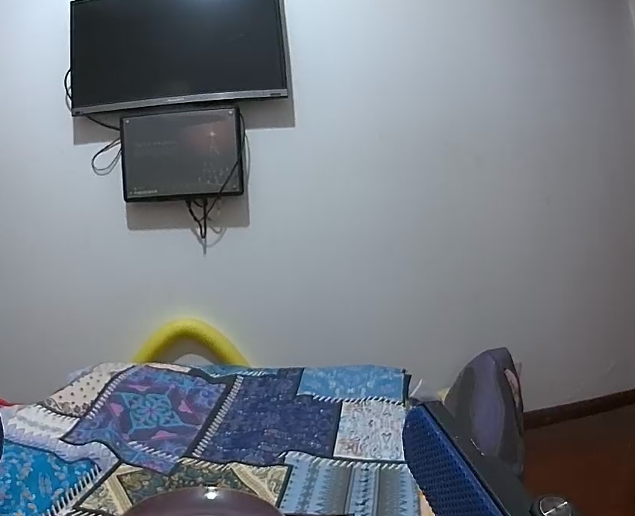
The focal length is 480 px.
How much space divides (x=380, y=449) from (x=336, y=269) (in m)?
0.984

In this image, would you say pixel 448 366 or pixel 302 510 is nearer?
pixel 302 510

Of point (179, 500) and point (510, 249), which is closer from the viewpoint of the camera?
point (179, 500)

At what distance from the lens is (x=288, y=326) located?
1.632 metres

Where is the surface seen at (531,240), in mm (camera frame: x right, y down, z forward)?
(836, -69, 1718)

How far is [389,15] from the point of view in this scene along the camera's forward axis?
5.121 feet

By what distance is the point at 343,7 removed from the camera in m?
1.539

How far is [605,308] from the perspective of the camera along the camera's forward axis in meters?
1.811

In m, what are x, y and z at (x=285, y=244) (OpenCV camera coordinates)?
(-0.108, -0.046, 1.600)

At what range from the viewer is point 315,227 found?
1.606 m

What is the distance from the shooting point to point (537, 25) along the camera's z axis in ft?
5.378

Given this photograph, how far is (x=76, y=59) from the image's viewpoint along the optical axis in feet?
4.485

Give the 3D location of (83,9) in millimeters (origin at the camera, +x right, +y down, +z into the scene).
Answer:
(-754, -878, 1348)

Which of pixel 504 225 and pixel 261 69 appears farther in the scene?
pixel 504 225

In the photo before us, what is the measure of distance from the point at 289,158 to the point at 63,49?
90.9 cm

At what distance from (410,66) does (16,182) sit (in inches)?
57.98

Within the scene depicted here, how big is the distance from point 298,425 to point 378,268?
97.5cm

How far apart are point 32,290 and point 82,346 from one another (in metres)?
0.280

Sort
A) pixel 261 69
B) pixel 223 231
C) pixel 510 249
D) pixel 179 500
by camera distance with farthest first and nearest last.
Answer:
pixel 510 249
pixel 223 231
pixel 261 69
pixel 179 500

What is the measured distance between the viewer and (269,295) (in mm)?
1613

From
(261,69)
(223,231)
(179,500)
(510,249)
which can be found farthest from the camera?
(510,249)

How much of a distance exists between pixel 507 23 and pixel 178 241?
59.77 inches

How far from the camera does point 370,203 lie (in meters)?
1.620
